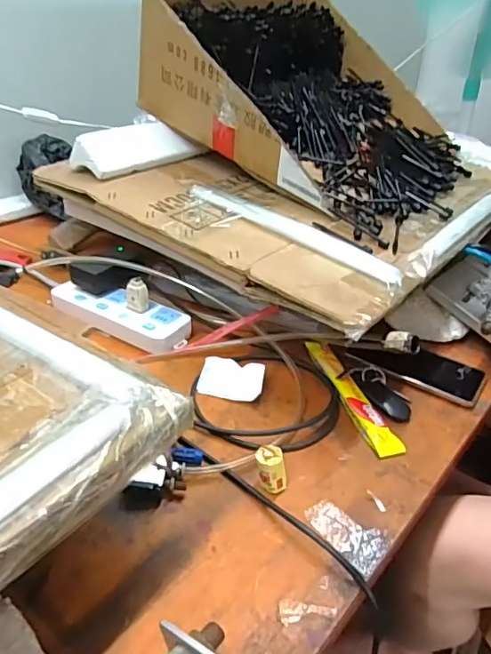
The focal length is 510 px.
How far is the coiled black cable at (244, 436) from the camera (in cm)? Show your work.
Edges: (194, 421), (340, 399)
Actual span ≈ 17.0 cm
Span in pixels = √((340 − 194)² + (421 − 399)²) = 148 px
Depth = focal length × actual span ÷ span in pixels = 510 × 17.0 ÷ 148 = 58.6 cm
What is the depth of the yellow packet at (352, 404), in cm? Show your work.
Edges: (306, 341), (395, 456)
Actual span ≈ 17.2 cm
Span in pixels = √((395 − 306)² + (456 − 341)²) = 145 px
Depth = focal length × actual span ÷ span in pixels = 510 × 17.2 ÷ 145 = 60.5 cm
